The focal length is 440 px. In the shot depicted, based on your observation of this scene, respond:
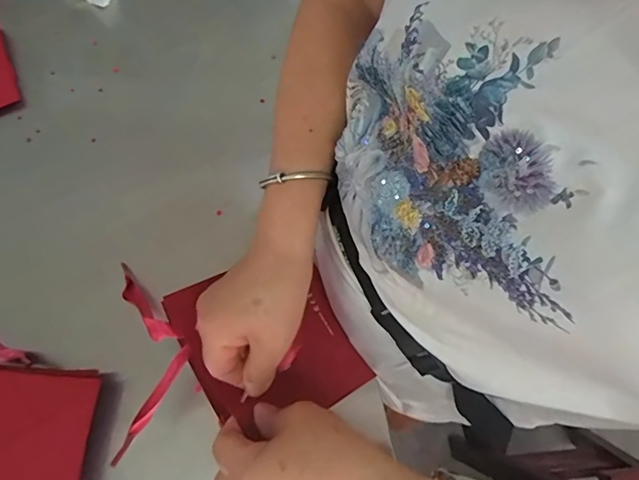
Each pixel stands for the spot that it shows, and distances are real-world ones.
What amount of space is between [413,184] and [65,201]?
17.58 inches

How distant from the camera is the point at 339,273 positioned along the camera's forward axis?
0.365m

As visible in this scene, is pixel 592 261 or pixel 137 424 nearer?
pixel 592 261

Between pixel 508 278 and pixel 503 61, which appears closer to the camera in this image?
pixel 503 61

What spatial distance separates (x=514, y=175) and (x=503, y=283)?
0.047 m

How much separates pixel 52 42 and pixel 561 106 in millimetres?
597

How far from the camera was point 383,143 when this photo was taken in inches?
10.97

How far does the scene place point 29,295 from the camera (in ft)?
1.741

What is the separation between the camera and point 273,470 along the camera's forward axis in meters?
0.267

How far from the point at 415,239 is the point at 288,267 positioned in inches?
3.77

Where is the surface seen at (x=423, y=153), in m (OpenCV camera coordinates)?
(0.057, -0.049, 0.242)

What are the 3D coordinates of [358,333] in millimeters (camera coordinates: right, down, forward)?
(31, 72, 369)

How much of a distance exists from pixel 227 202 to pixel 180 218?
2.73 inches

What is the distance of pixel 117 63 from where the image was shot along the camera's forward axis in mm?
516

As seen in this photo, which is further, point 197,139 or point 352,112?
point 197,139

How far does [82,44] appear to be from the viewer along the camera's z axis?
1.718 feet

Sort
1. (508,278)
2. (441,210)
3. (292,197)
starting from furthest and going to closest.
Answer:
(292,197)
(441,210)
(508,278)

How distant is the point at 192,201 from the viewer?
1.996 ft

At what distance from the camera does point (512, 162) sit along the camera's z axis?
189 mm

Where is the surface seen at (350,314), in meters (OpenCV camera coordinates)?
(0.025, 0.058, 0.372)

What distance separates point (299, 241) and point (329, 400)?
0.152m

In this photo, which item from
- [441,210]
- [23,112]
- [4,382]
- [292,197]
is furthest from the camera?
[23,112]

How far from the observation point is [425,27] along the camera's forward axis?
0.632ft
